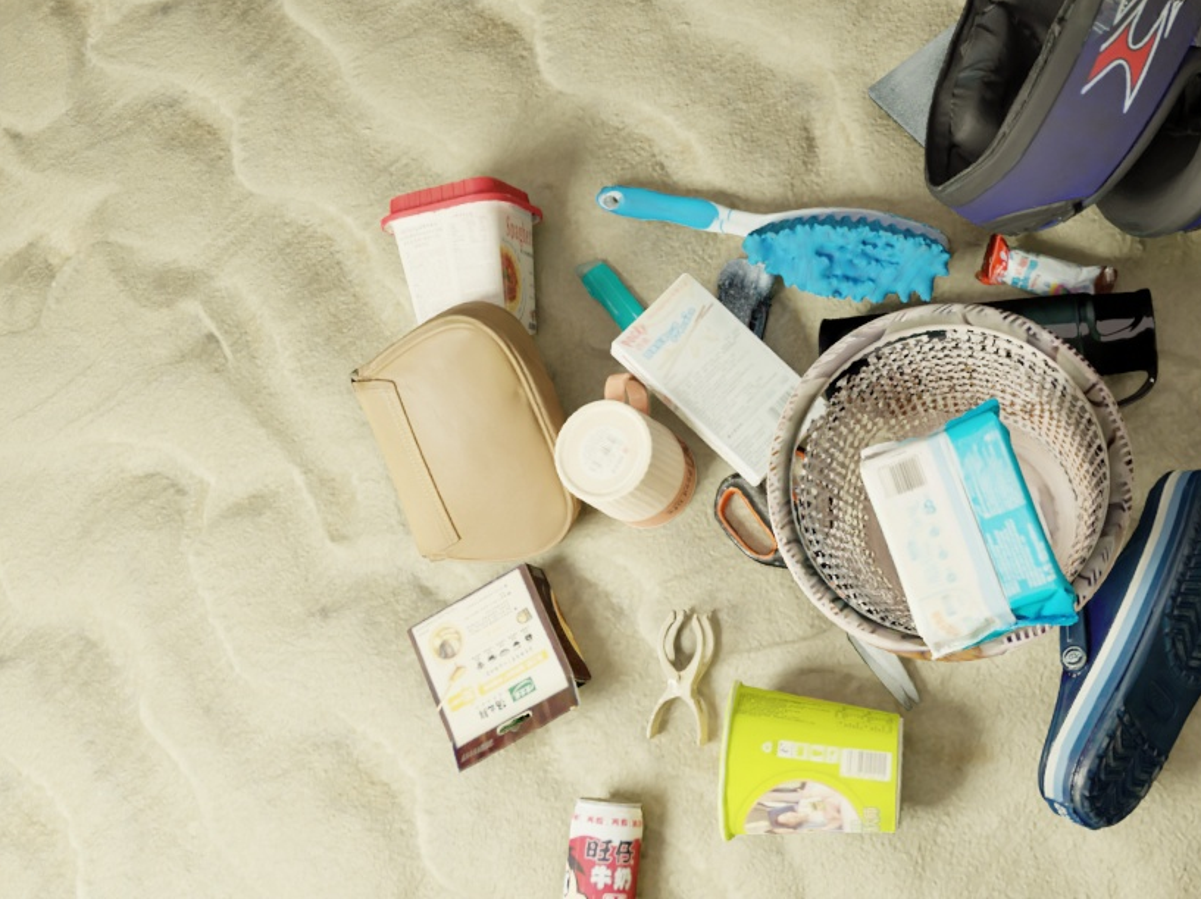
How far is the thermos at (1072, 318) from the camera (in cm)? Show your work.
Edges: (819, 352), (1156, 333)
Physical size across the line of sight: about 25.2 cm
Size in the image = sqrt((1156 - 819)^2 + (352 - 333)^2) = 338 px
Focal length: about 1350 px
Distance = focal length * physical size / size in the image = 1350 * 25.2 / 338 = 100.7 cm
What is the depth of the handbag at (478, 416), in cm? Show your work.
Edges: (430, 319), (528, 560)
Physical size across the line of sight: about 20.7 cm
Size in the image = sqrt((528 - 430)^2 + (560 - 319)^2) = 260 px
Distance = focal length * physical size / size in the image = 1350 * 20.7 / 260 = 107.5 cm
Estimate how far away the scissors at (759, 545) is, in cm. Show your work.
Edges: (724, 478), (906, 710)
Physical size across the line of sight: about 22.3 cm
Size in the image = sqrt((906 - 724)^2 + (710 - 478)^2) = 295 px
Distance = focal length * physical size / size in the image = 1350 * 22.3 / 295 = 102.1 cm
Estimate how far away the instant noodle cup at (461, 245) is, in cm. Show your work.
Edges: (382, 220), (541, 220)
Physical size across the line of sight: about 13.4 cm
Size in the image = 541 - 382 = 159 px
Distance = focal length * physical size / size in the image = 1350 * 13.4 / 159 = 113.8 cm
